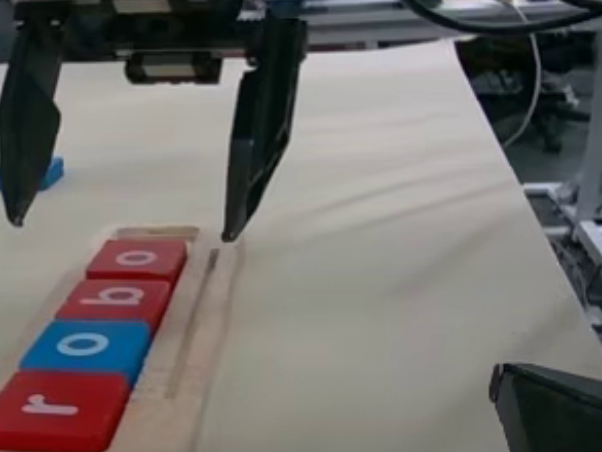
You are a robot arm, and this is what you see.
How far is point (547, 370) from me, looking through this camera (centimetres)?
About 10.0 cm from the camera.

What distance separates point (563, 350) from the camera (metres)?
Roughly 0.238 m from the viewpoint.

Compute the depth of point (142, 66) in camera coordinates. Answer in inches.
Around 10.8 in.

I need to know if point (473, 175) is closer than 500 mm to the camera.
Yes

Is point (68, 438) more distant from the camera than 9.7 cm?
Yes

